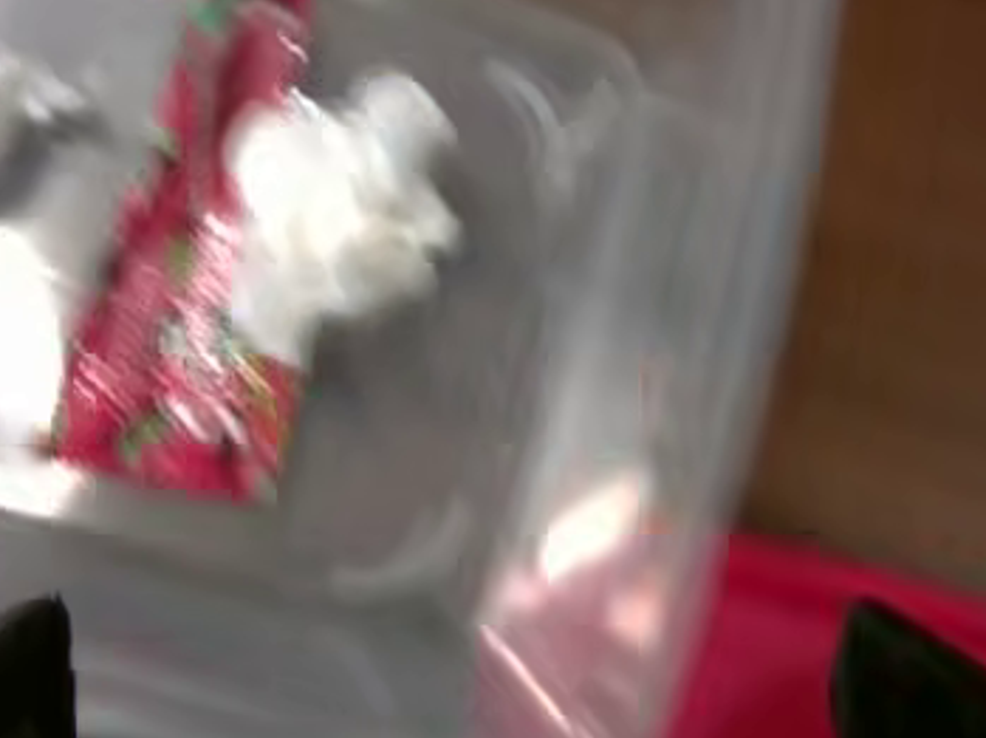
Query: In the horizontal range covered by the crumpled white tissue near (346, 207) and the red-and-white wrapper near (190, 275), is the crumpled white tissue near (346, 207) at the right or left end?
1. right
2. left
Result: 1
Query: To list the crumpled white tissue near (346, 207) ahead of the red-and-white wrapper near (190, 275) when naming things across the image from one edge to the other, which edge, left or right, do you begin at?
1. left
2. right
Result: 2
